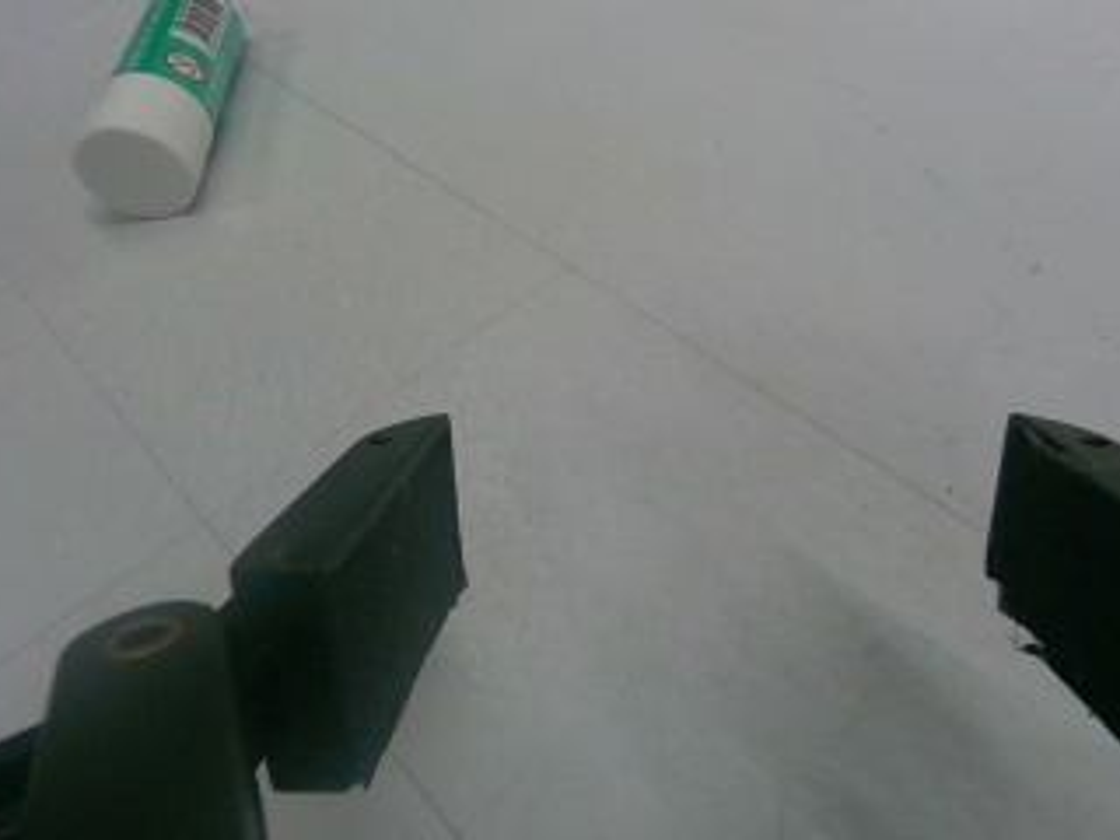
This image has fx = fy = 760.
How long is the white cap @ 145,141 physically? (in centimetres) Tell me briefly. Roughly 3.4 cm.
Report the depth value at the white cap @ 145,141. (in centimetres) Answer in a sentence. The white cap @ 145,141 sits about 17.8 cm away.
